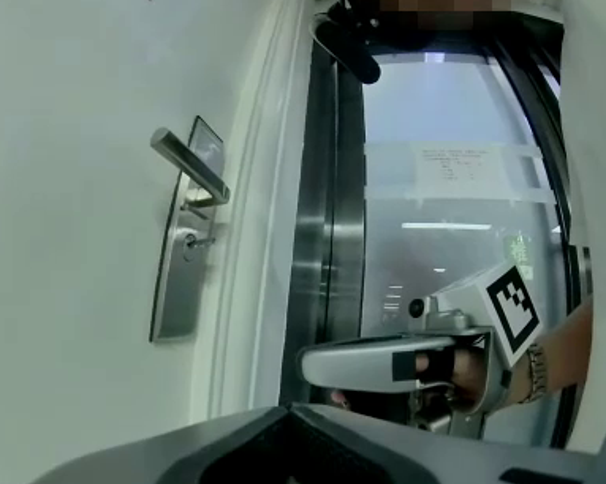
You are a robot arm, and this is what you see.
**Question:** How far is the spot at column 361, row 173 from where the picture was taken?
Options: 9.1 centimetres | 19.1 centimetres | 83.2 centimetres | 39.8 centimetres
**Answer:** 83.2 centimetres

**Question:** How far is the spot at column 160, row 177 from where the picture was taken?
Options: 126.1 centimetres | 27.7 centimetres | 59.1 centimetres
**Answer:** 27.7 centimetres

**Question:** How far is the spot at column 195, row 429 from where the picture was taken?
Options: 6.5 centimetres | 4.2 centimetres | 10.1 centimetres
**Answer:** 6.5 centimetres

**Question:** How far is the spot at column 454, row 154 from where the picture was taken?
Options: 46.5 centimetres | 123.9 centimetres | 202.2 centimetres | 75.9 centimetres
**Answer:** 75.9 centimetres

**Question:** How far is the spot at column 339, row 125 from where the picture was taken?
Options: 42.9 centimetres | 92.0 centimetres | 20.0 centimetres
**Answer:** 92.0 centimetres

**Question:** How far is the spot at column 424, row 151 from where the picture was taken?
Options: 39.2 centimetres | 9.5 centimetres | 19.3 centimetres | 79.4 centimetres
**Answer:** 79.4 centimetres

